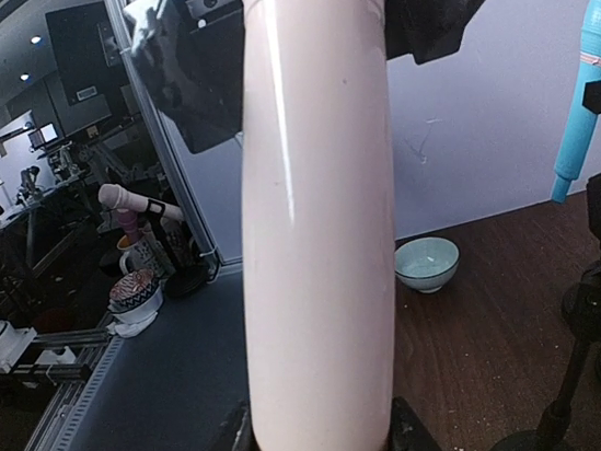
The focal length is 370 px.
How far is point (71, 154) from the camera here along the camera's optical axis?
344.7 cm

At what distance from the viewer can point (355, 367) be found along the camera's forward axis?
6.6cm

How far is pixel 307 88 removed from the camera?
6.7 centimetres

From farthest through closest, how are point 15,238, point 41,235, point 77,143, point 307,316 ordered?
point 77,143 > point 41,235 > point 15,238 > point 307,316

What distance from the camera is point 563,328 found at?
1.338 ft

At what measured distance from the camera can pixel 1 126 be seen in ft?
10.223

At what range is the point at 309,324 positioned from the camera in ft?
0.215

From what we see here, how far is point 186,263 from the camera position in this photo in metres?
0.868

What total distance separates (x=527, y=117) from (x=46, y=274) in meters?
4.008

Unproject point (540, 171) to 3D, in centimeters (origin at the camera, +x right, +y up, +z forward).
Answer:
(53.4, 11.9, 70.4)

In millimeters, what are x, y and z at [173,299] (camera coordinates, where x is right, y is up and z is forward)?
(-284, -165, 790)

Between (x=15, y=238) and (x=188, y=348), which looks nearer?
(x=188, y=348)

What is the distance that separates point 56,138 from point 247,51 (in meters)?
4.498

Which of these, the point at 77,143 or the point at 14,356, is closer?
the point at 14,356

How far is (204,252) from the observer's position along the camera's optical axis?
2.759 ft

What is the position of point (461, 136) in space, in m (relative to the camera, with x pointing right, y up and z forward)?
(0.327, 0.181, 0.694)

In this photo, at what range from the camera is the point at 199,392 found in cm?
52.5

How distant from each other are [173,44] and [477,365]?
0.483 meters

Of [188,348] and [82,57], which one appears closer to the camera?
[188,348]

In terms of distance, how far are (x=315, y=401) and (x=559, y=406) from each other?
23.5 cm

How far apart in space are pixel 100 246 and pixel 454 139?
12.882ft

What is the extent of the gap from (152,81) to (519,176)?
81.4 cm

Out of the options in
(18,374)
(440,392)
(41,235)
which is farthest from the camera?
(41,235)
